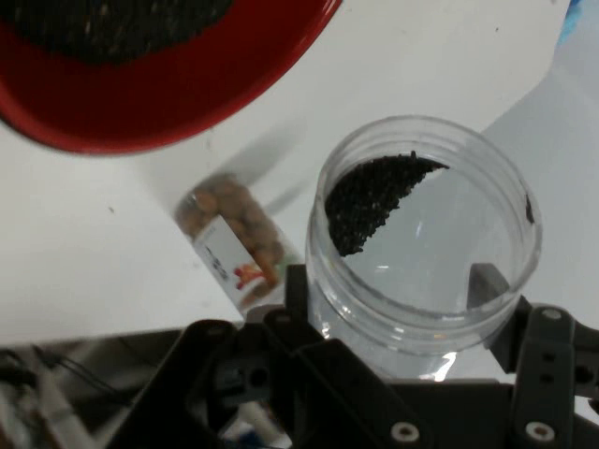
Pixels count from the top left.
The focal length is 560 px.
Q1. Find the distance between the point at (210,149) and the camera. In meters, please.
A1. 0.402 meters

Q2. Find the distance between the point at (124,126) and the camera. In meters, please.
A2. 0.233 meters

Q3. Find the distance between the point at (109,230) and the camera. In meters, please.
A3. 0.402 meters

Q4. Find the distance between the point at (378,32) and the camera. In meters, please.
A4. 0.423 meters

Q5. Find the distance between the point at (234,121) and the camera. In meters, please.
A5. 0.393 meters

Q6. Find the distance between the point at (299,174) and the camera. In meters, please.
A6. 0.542 meters

